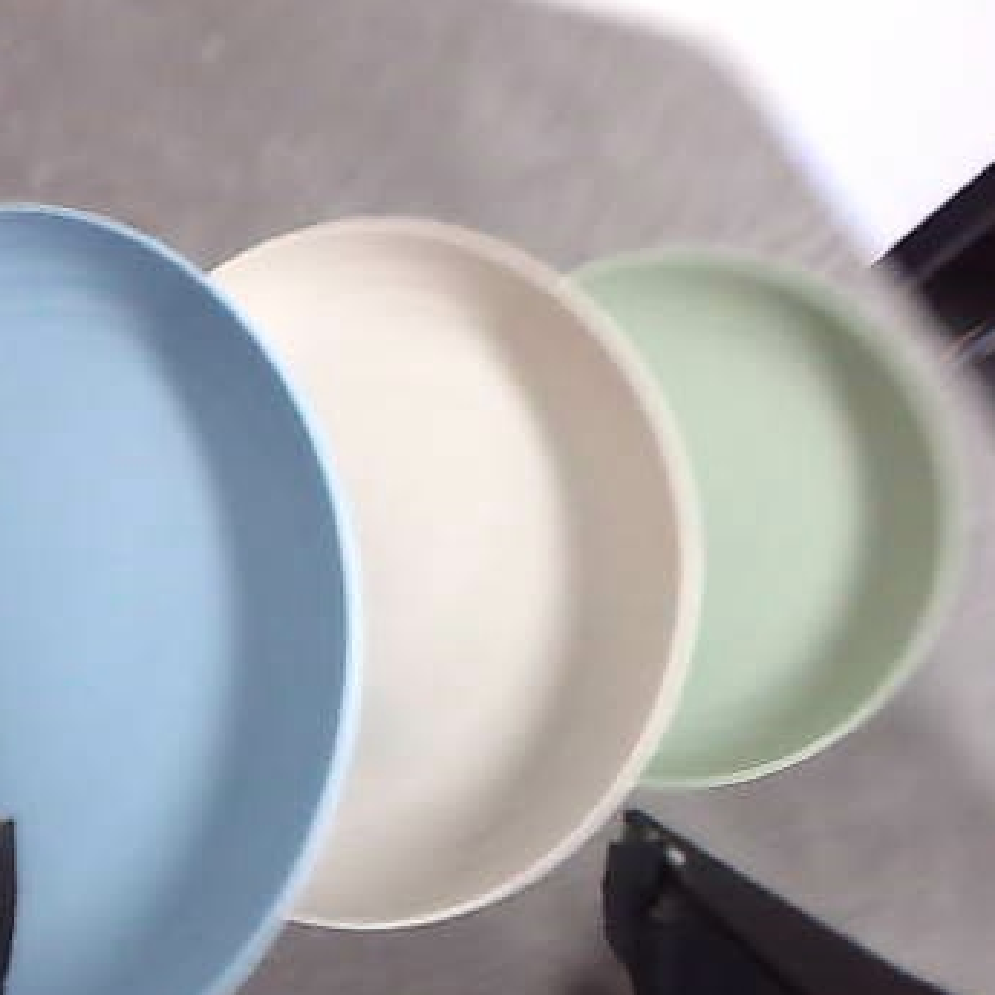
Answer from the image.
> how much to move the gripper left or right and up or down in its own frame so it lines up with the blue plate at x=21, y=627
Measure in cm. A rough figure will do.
The gripper should go 7 centimeters left and 5 centimeters down.
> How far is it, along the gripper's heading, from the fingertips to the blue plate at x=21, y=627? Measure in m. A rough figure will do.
That'd be 0.18 meters.
